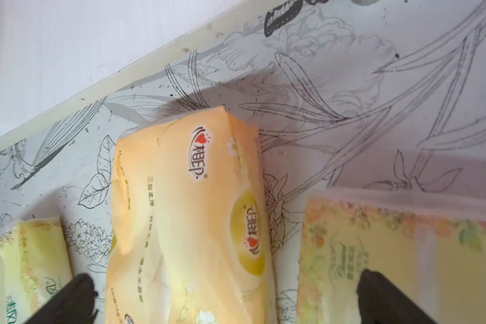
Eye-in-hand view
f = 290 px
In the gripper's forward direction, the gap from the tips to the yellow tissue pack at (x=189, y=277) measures 4 cm.
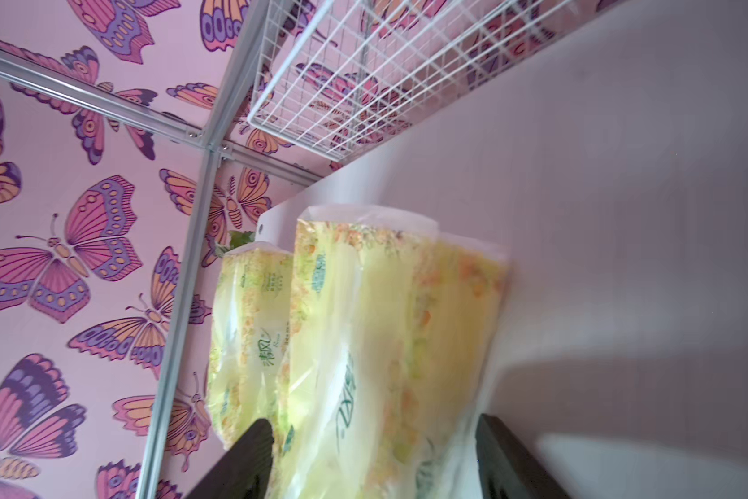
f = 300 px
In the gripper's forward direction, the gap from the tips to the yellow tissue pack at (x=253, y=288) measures 11 cm.
